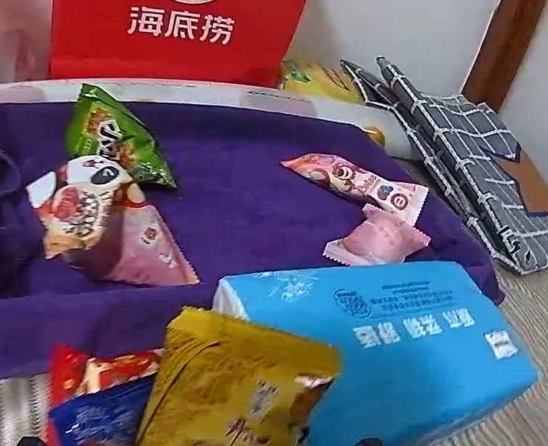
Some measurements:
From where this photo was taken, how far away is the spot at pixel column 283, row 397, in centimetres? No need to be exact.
It's roughly 11 cm from the lens.
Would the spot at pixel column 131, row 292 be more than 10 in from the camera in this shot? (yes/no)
no
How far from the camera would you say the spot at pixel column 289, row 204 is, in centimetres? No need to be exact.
Its depth is about 33 cm.
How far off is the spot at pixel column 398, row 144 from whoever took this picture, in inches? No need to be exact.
Looks like 19 in.
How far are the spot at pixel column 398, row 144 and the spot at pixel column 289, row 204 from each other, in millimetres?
About 220 mm, straight-line.
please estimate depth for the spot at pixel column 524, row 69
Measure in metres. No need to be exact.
The camera is 0.66 m from the spot at pixel column 524, row 69.
